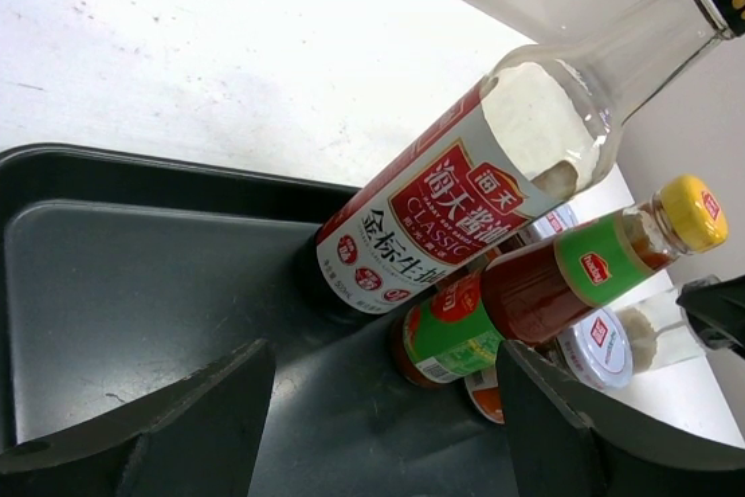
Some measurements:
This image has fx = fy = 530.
(1) Quick one: fingertip distance to the tray near (x=130, y=269)? Use inches. A rough figure will do. Format: JSON
Solution: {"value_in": 6}
